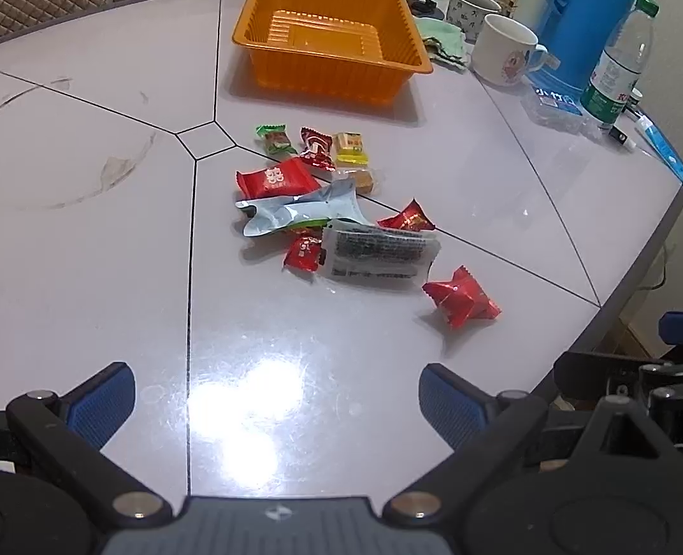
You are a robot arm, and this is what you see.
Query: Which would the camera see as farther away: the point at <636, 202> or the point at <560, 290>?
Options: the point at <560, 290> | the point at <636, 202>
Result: the point at <636, 202>
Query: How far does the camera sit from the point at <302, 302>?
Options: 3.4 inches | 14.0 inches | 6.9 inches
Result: 14.0 inches
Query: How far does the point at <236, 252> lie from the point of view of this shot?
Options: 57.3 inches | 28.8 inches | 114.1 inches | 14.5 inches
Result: 14.5 inches
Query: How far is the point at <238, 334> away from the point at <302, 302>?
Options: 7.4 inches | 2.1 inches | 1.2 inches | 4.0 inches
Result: 2.1 inches
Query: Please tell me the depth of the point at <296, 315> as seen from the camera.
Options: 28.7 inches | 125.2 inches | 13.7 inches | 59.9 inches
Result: 13.7 inches
